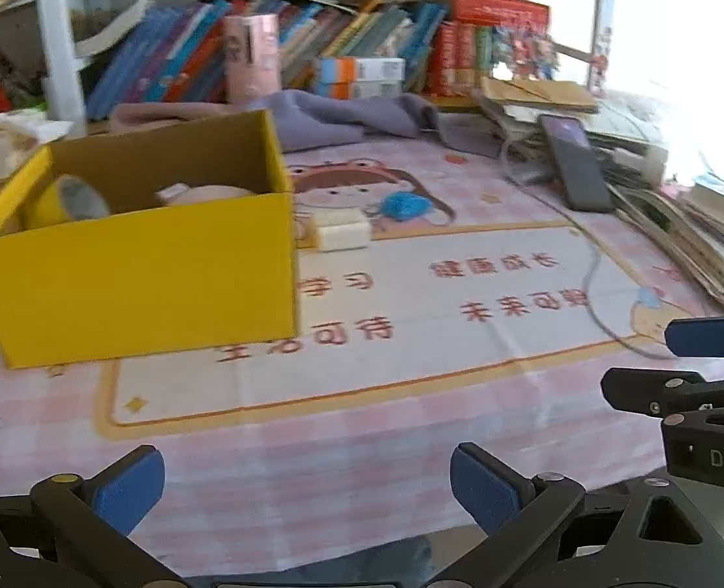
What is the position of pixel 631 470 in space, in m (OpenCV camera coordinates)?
(0.253, 0.155, 0.378)

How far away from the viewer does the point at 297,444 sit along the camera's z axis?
0.915ft

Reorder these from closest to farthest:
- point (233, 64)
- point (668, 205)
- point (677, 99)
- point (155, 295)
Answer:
point (155, 295) → point (668, 205) → point (233, 64) → point (677, 99)

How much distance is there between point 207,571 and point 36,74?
2.913 feet

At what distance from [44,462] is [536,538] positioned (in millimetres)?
295

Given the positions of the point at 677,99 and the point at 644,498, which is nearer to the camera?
the point at 644,498

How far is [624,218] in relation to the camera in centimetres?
56.0

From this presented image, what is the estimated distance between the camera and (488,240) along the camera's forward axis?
48.7 centimetres

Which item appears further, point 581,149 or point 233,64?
point 233,64

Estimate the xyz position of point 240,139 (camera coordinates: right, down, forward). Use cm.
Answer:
(-11.5, -15.2, 44.7)

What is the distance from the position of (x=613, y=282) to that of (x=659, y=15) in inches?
43.48

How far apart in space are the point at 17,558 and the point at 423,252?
431 mm

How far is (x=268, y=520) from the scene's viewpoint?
0.315 metres

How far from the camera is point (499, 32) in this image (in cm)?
75.7

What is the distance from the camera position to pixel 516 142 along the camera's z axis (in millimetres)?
686

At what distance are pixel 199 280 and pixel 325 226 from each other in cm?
16.3

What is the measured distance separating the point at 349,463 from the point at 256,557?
14.5 centimetres

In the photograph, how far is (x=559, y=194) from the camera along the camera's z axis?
1.967 feet

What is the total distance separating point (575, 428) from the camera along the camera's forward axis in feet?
1.111

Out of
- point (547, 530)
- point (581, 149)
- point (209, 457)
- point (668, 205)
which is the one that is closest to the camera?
point (547, 530)

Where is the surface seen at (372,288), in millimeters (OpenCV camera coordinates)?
(8, -4, 408)

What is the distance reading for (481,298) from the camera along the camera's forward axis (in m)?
0.405

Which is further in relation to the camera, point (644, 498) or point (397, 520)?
point (397, 520)
